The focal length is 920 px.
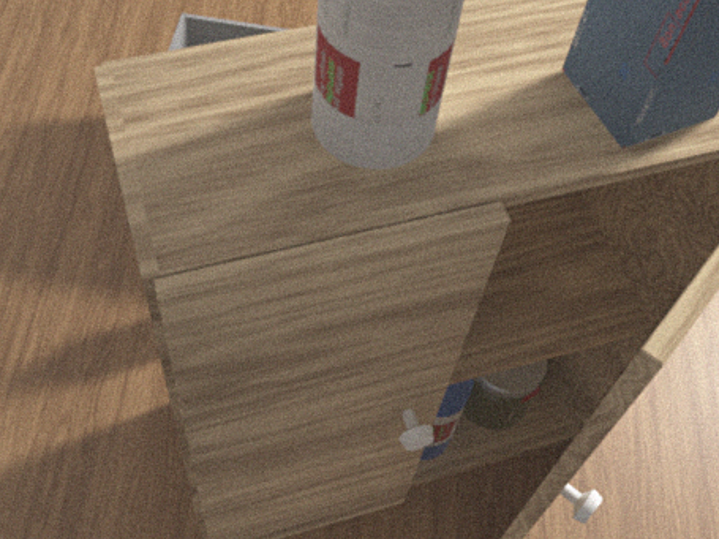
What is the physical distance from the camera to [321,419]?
27.42 inches

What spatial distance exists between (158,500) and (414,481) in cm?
26.8

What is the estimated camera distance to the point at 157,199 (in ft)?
1.692

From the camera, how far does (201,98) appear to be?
0.558 metres

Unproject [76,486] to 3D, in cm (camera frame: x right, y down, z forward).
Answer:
(-29.4, 22.5, 94.7)

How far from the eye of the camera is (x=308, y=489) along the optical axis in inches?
32.61

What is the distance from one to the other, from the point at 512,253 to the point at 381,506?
0.310 meters

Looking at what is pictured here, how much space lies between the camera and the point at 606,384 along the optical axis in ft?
2.979

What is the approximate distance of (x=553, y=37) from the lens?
0.611 meters

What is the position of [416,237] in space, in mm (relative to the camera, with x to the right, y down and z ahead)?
(32, -18, 516)

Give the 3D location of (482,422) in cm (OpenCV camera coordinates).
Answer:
(13.2, 16.5, 99.3)

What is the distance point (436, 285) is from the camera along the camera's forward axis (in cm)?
56.9

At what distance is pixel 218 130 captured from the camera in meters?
0.546

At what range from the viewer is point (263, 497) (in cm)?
80.7

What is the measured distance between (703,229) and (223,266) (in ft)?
1.279
